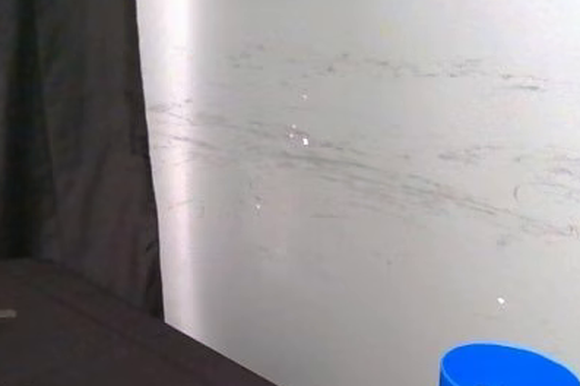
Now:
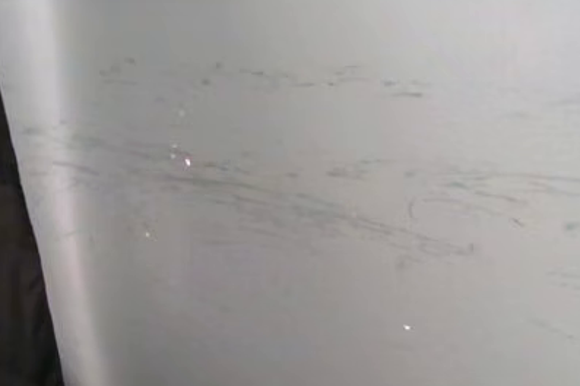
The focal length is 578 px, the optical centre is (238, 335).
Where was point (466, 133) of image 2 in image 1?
[577, 124]
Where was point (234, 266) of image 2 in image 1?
[340, 238]
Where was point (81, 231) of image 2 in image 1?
[193, 201]
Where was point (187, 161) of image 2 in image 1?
[305, 141]
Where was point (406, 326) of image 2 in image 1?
[501, 300]
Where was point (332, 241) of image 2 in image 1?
[437, 219]
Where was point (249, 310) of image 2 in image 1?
[349, 279]
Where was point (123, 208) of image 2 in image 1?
[237, 181]
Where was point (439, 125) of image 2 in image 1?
[551, 116]
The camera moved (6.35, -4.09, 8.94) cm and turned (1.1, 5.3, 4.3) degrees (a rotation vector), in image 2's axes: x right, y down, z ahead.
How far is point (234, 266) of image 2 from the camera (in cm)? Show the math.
Match in image 1: (340, 238)
Lens distortion: small
With the camera's turn undone = (340, 238) rotated by (-1.1, -5.3, -4.3) degrees = (278, 245)
Disparity in x = 278 - 234 = 44 px
Pixels from centre = 278 - 238 = 40 px
Depth = (focal length * move right - pixels from centre * move ahead) / disparity = (578 * 6.35 - 40 * 8.94) / 44 = (3670.3 - 357.6) / 44 = 3312.7 / 44 = 75.3 cm
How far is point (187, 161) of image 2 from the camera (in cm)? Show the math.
Match in image 1: (305, 141)
Lens distortion: small
With the camera's turn undone = (305, 141) rotated by (-1.1, -5.3, -4.3) degrees = (237, 152)
Disparity in x = 237 - 187 = 50 px
Pixels from centre = 237 - 238 = -1 px
Depth = (focal length * move right - pixels from centre * move ahead) / disparity = (578 * 6.35 - (-1) * 8.94) / 50 = (3670.3 - (-8.94)) / 50 = 3679.24 / 50 = 73.6 cm
